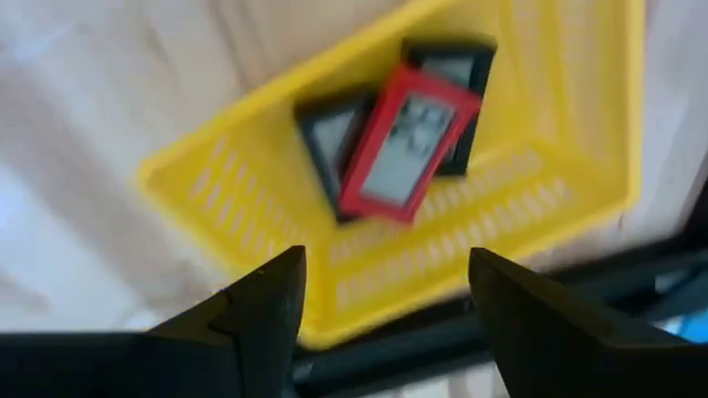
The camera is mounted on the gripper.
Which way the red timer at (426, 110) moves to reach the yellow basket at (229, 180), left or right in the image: left.
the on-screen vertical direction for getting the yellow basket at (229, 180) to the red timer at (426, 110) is up
